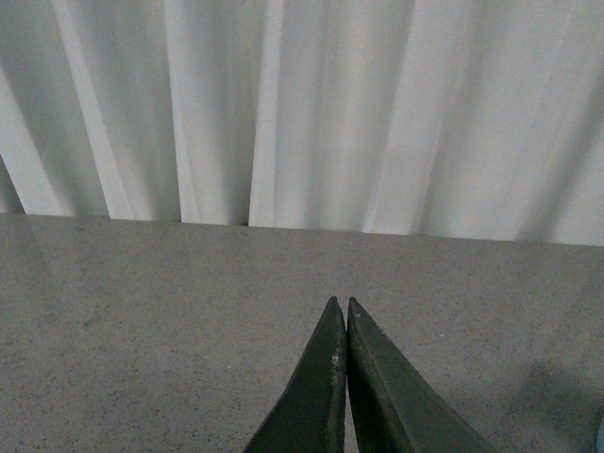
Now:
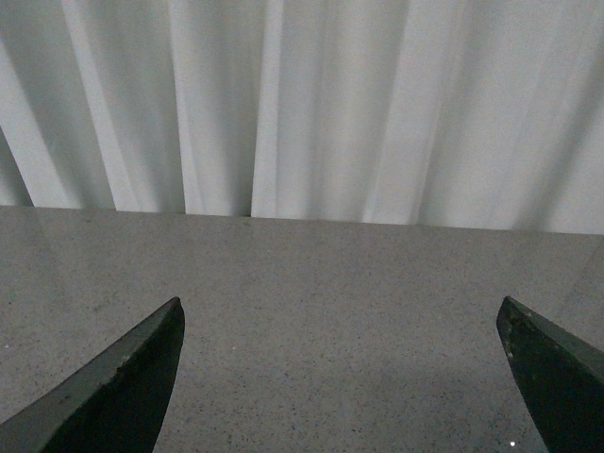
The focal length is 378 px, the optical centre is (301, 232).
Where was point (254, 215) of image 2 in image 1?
[251, 224]
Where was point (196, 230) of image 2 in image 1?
[192, 239]
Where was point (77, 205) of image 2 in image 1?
[70, 212]
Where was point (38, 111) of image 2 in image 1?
[29, 116]
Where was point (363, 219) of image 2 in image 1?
[364, 229]
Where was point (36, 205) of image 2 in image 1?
[27, 212]
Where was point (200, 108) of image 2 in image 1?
[196, 114]
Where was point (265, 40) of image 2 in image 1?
[264, 45]
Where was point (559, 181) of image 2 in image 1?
[564, 192]
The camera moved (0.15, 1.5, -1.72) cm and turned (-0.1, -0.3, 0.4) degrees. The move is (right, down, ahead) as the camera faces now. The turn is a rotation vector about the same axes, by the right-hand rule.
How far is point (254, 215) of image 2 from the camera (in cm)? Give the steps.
Match in image 1: (251, 224)
Lens distortion: small
Corrected for the turn = (251, 224) rotated by (0.1, 0.3, -0.4) degrees = (253, 224)
Disparity in y = 224 - 215 = 9 px, too small to triangulate
Depth ≈ 69.5 cm
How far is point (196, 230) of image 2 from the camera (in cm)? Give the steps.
Match in image 1: (192, 239)
Lens distortion: small
Corrected for the turn = (192, 239) rotated by (0.1, 0.3, -0.4) degrees = (194, 239)
Disparity in y = 239 - 230 = 9 px, too small to triangulate
Depth ≈ 65.9 cm
